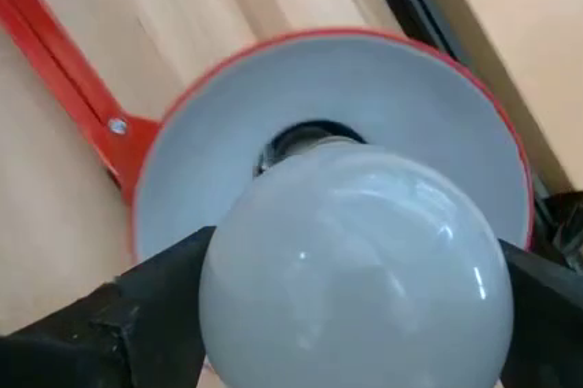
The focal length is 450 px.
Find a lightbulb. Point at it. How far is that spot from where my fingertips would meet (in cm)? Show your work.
Where the fingertips would meet: pixel (348, 253), depth ≈ 10.9 cm
Lightbulb: pixel (355, 296), depth ≈ 7.2 cm
Ahead = object depth − fingertip depth = 7.2 − 10.9 = -3.7 cm
Right of the fingertips ≈ -0.2 cm
Down from the fingertips ≈ 0.1 cm
Straight-line distance = √(ahead² + right² + down²) = √((-3.7)² + (-0.2)² + 0.1²) = 3.7 cm
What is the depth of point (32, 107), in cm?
21.3
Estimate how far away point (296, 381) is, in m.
0.072
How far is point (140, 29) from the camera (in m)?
0.250
